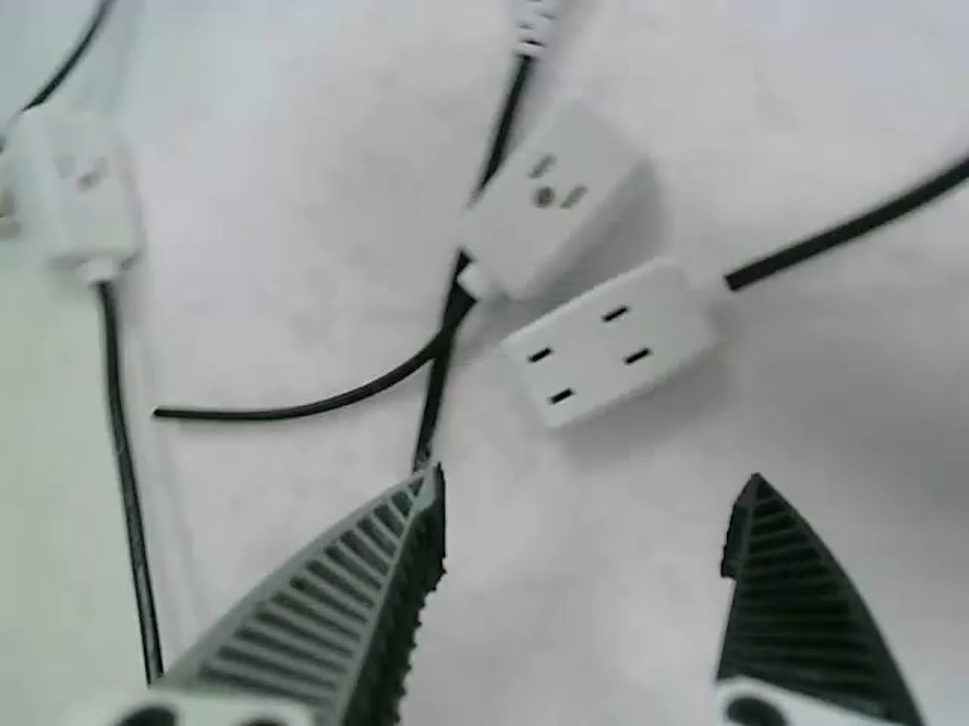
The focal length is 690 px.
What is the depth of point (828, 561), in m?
0.102
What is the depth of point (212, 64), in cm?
21.0
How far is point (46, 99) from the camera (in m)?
0.228
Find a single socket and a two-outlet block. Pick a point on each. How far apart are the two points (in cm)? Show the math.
Single socket: pixel (553, 197), depth: about 17.0 cm
Two-outlet block: pixel (606, 344), depth: about 16.8 cm
Offset across the image: about 3.9 cm
Depth offset = 17.0 - 16.8 = 0.2 cm
Total distance = sqrt(offset across the image^2 + depth offset^2) = sqrt(3.9^2 + 0.2^2) = 3.9 cm
